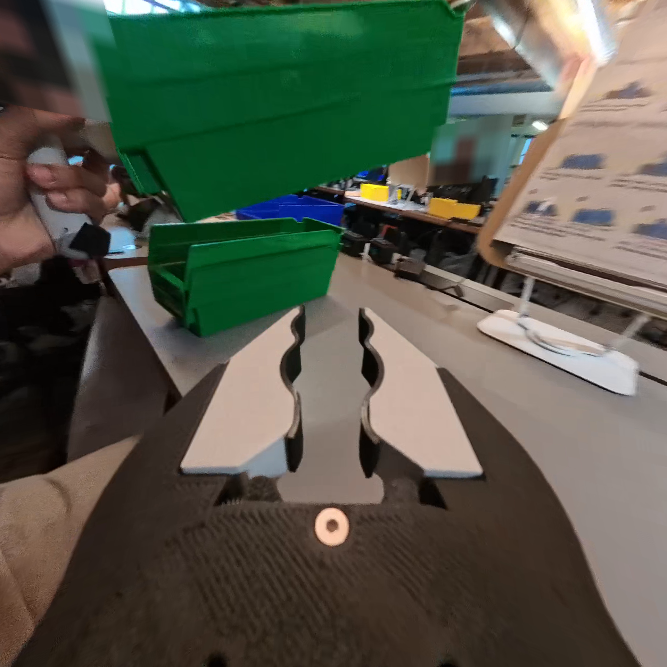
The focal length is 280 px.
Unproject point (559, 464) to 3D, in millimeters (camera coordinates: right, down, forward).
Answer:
(226, 131, 280)

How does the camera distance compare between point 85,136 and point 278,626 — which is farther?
point 85,136

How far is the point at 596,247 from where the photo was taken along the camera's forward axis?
376 mm

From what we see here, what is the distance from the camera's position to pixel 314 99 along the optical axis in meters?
0.20

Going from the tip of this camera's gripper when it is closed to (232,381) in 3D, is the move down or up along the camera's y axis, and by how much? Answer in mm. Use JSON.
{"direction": "down", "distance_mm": 29}

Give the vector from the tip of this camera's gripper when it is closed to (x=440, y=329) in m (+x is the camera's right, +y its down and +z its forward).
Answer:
(0.192, 0.008, 0.348)

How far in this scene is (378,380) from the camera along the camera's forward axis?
0.297 feet

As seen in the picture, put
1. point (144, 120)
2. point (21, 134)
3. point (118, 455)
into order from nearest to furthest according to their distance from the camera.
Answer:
point (144, 120)
point (21, 134)
point (118, 455)

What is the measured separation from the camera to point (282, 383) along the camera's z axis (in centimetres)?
8.6

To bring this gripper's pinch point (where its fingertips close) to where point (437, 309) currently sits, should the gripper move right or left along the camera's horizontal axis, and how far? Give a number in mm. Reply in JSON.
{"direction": "right", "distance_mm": 215}

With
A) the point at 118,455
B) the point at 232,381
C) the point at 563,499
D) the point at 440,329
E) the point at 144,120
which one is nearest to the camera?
the point at 232,381

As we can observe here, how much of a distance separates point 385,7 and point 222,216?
0.93 metres

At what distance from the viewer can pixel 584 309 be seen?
9.203 ft

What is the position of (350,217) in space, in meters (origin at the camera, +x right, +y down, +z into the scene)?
(0.148, -1.038, 2.508)

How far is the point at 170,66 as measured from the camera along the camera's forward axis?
0.514 feet

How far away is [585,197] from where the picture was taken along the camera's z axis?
1.282 feet

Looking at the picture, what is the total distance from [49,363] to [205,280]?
3.896ft

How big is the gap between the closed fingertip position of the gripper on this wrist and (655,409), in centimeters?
50.5

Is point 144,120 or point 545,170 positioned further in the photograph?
point 545,170

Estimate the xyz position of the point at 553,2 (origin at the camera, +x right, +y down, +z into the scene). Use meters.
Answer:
(2.581, -3.876, 3.281)

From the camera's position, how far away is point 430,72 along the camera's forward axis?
0.23m

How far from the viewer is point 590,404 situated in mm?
370

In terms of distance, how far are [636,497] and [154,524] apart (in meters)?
0.39

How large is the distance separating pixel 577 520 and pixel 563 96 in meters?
7.12

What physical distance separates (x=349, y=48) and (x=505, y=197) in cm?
38.0

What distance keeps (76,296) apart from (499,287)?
237.3cm

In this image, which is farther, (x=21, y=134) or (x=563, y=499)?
(x=563, y=499)
